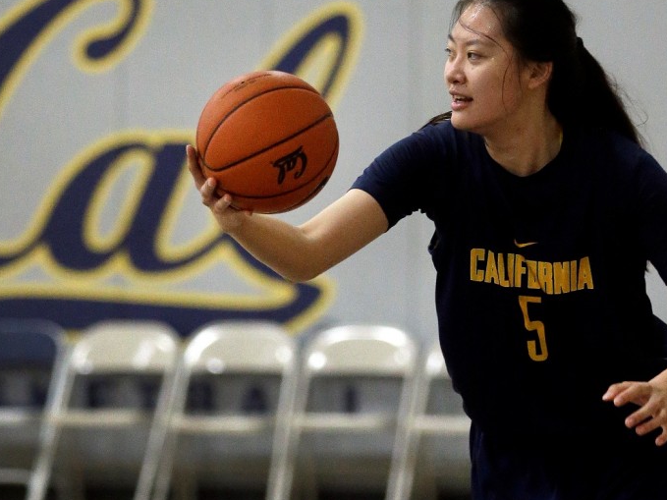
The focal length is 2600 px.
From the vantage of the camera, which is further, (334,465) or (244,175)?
(334,465)

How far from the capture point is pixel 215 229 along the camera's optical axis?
15.4 m

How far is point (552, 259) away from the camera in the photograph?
468 cm

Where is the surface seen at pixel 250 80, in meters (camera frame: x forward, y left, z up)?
(4.94, 0.16, 0.32)

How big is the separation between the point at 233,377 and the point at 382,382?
940 mm

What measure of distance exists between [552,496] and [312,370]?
9532 millimetres

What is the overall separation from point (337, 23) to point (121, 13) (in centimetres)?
144

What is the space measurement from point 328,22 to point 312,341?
1.88 meters

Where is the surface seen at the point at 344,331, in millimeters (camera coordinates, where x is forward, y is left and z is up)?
(14562, -61, -457)

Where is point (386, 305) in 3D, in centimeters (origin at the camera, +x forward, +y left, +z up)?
(1494, -31, -32)

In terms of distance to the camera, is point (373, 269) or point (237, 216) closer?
point (237, 216)

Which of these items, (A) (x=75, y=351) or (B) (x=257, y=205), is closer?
(B) (x=257, y=205)

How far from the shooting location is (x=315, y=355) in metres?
14.3

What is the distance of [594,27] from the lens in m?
14.4

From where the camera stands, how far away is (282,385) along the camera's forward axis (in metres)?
14.8

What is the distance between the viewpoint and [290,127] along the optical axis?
4875 mm

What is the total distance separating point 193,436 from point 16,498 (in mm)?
1273

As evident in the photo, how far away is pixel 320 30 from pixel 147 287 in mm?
1866

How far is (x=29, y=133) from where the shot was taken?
52.5 ft

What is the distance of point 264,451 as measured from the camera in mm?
14926

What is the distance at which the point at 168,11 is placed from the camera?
15604 millimetres
